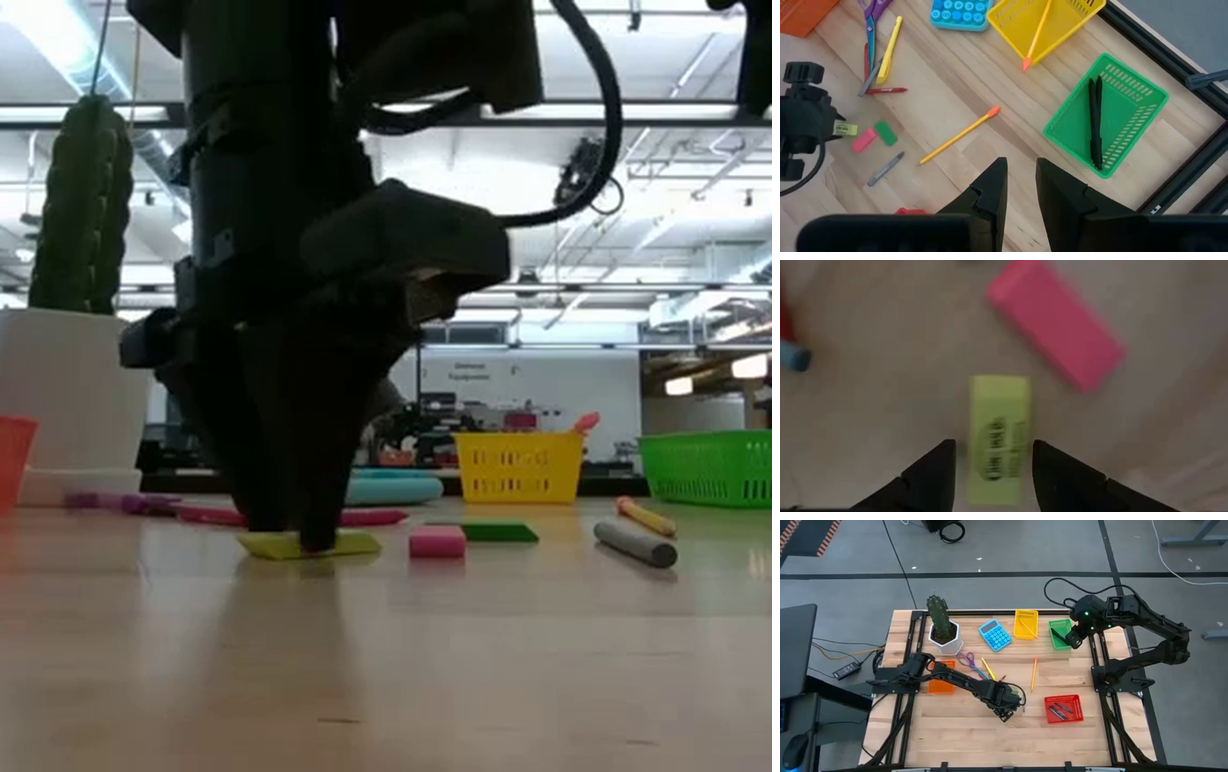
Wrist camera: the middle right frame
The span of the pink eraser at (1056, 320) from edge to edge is 2 cm.
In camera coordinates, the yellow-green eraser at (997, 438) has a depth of 11 cm.
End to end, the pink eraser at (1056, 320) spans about 5 cm.
